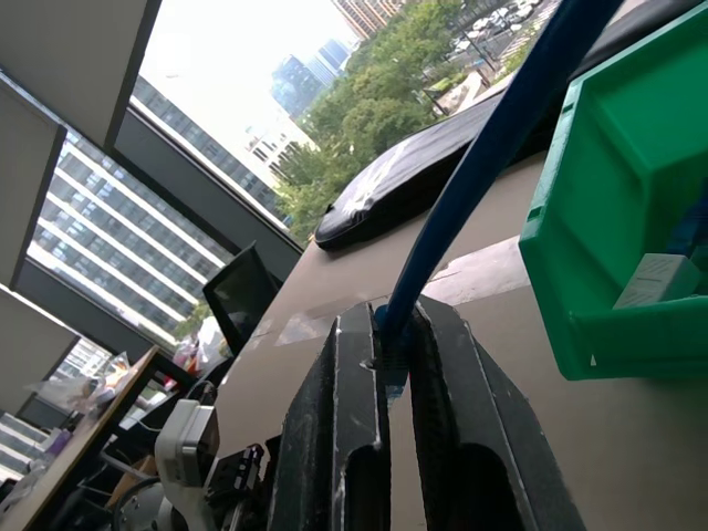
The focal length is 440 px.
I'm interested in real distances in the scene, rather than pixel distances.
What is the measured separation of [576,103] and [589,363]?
149 millimetres

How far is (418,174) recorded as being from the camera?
1.769ft

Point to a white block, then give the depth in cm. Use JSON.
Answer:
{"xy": [655, 279], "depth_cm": 19.7}

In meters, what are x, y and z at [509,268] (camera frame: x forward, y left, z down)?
(0.326, -0.121, 0.001)

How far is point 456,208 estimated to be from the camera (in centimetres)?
6.7

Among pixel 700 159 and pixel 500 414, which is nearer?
pixel 500 414

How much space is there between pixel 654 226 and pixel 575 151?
7.1 cm

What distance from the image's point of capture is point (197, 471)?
0.281 metres

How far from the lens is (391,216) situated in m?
0.601

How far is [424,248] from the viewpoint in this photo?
0.239ft

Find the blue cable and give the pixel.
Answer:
(477,176)

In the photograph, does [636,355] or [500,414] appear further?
[636,355]

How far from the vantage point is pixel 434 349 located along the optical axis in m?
0.076

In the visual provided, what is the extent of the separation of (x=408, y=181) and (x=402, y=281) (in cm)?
49.0

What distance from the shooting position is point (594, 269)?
199mm

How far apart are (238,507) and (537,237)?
25.4 cm

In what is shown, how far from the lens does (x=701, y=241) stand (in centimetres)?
20.2

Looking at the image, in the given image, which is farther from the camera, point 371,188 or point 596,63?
point 371,188

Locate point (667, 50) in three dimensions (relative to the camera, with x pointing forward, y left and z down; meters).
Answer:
(0.238, -0.176, -0.119)
